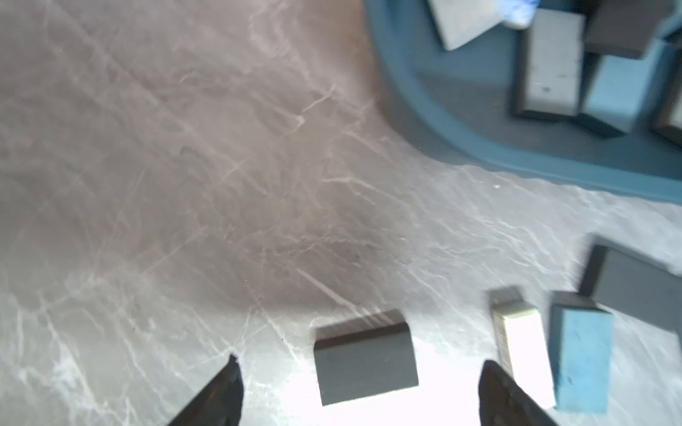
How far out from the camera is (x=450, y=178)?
0.473 feet

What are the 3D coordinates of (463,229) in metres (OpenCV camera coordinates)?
(0.060, 0.007, 0.144)

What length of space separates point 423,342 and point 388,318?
0.020m

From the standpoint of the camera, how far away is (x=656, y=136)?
0.139 meters

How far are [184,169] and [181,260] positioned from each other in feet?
0.129

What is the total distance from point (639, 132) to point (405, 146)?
0.382ft

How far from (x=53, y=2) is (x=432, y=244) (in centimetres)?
20.5

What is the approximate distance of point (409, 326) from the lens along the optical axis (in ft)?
0.475

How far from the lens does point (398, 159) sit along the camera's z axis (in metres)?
0.145

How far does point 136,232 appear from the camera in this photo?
0.148 m

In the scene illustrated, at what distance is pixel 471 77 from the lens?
140mm

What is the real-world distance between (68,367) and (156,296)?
0.049 m

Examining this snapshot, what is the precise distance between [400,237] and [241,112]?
0.306 feet

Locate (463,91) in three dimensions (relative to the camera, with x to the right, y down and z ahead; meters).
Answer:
(0.059, -0.054, 0.140)

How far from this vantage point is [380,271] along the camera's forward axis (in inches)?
5.72

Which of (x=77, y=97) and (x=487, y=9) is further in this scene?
(x=77, y=97)

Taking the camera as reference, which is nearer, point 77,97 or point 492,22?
point 492,22

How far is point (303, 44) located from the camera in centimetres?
14.6

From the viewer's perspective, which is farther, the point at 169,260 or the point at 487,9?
the point at 169,260

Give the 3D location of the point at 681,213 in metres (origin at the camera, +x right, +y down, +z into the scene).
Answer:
(0.173, 0.000, 0.142)

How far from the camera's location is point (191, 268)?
147 mm
